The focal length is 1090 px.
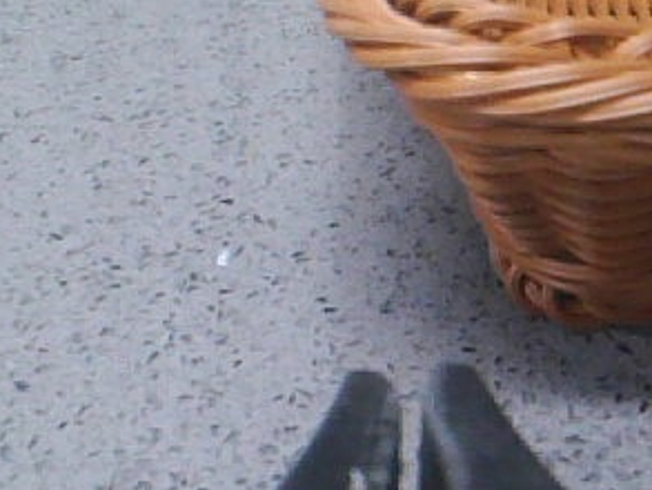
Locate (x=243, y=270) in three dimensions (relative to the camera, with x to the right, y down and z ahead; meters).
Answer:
(-0.016, 0.005, 0.213)

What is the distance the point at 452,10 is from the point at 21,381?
0.100 metres

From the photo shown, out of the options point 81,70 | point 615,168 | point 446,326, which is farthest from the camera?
point 81,70

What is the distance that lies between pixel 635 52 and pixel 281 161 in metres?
0.115

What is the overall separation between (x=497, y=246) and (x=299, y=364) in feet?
0.132

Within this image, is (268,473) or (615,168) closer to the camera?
(615,168)

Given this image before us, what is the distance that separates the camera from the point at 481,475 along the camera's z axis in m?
0.088

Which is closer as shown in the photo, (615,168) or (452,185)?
(615,168)

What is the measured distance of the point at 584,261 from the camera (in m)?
0.178

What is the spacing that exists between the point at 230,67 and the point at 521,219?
0.403 feet

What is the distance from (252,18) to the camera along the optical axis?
29.6 cm

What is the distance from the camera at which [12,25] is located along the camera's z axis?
29.5cm

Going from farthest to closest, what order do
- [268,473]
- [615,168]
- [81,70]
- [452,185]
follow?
[81,70], [452,185], [268,473], [615,168]

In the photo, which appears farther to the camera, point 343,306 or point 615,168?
point 343,306

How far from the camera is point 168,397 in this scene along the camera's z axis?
0.617 feet

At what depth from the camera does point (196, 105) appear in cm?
26.1

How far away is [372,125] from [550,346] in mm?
79

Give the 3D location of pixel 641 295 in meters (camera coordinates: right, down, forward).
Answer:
(0.053, 0.009, 0.183)

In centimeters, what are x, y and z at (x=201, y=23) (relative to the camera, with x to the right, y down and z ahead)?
(-3.3, -5.9, 29.4)

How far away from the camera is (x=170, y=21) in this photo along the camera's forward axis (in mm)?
295

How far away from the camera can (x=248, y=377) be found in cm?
19.1

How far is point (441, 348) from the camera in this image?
0.638ft

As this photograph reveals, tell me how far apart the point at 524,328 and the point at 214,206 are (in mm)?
71
